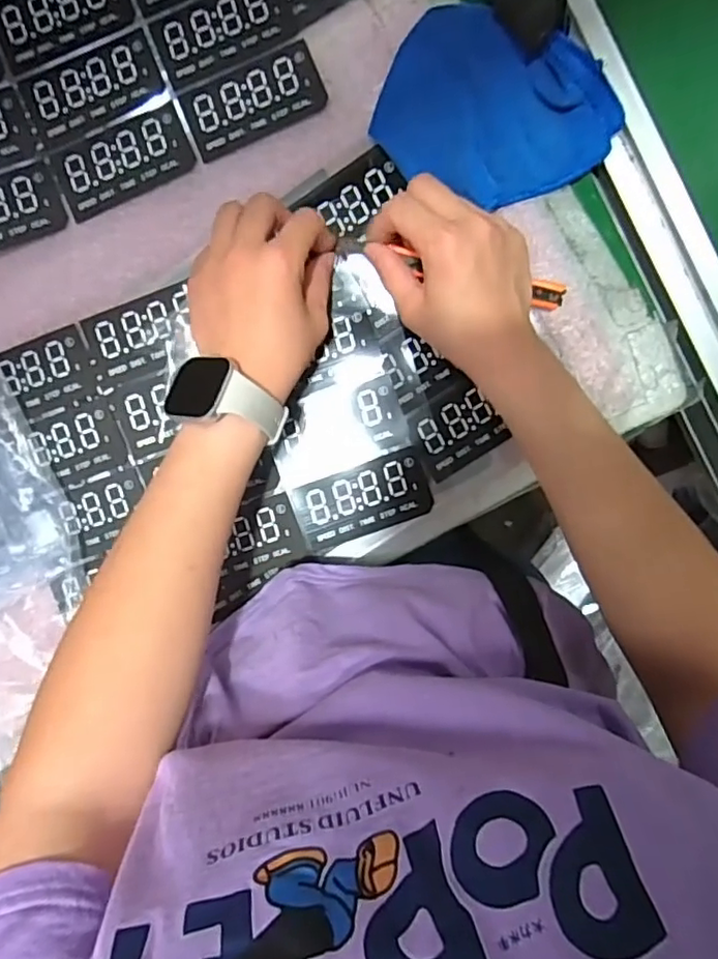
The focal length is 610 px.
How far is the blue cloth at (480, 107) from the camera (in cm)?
38.7
